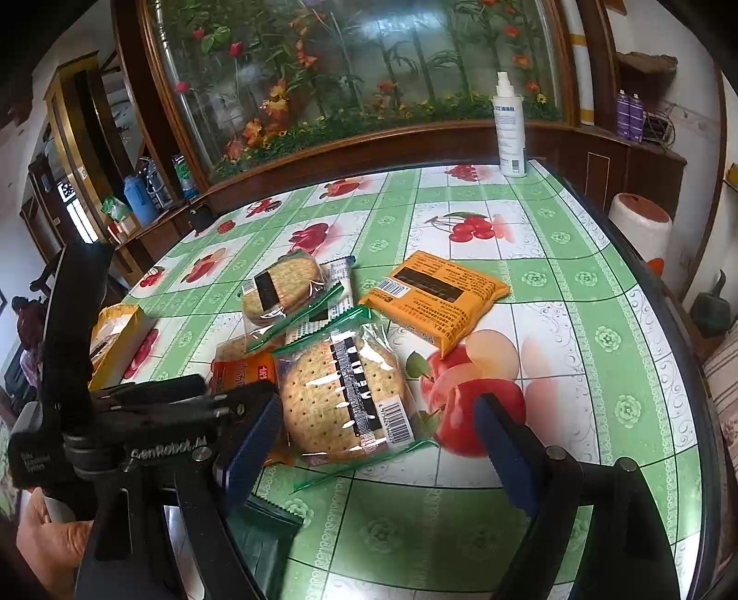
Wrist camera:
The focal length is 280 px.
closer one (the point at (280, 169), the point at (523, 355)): the point at (523, 355)
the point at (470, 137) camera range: 904 millimeters
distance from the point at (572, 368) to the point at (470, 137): 1082 millimeters
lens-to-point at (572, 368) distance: 150 millimeters
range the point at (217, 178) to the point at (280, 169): 420 millimeters
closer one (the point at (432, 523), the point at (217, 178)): the point at (432, 523)
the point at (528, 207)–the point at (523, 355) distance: 226 millimeters
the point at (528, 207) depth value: 297 millimeters
